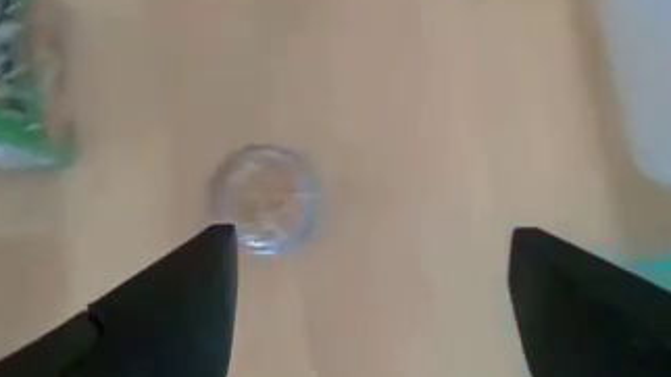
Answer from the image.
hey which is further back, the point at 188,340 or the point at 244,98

the point at 244,98

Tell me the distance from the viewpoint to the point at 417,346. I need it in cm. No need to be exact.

29 centimetres

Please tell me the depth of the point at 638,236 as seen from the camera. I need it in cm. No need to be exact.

30 centimetres

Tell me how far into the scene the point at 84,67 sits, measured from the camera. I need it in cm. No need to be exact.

29 centimetres

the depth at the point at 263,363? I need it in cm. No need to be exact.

29 centimetres

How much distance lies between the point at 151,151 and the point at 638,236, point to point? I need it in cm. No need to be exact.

22 centimetres

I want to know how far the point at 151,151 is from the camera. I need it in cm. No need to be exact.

29 centimetres

